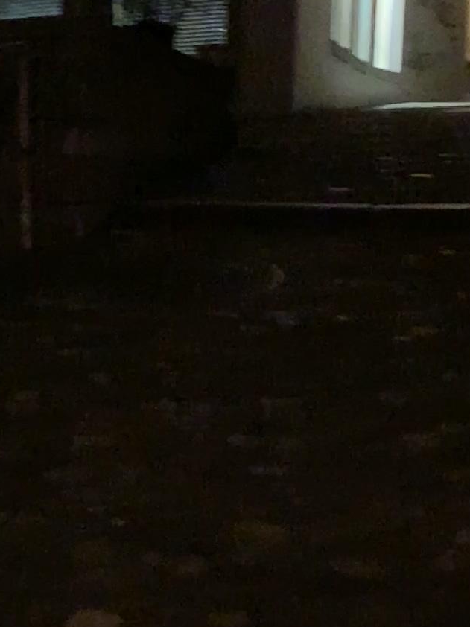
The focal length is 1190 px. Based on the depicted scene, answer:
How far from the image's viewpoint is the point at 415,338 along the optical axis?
354 cm

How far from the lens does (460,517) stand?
2.48 m

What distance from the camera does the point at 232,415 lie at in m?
2.95

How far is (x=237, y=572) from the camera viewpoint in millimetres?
2253

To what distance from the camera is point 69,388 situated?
313 centimetres

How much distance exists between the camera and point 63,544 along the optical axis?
2.34 m

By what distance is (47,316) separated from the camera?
3752mm

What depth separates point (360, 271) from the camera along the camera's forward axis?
13.9ft
